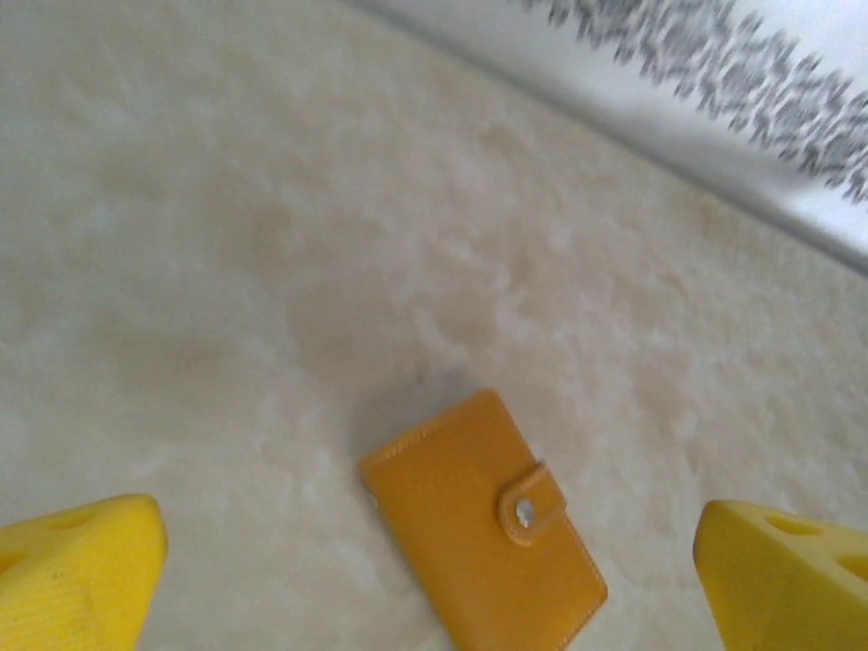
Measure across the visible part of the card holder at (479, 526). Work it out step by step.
Actual span ~ 7.3 cm
Edges: (418, 579), (564, 497)
Span in pixels = sqrt((564 - 418)**2 + (579 - 497)**2) = 167 px
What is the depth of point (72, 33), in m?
0.254
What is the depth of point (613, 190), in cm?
39.0
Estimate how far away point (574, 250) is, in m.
0.344
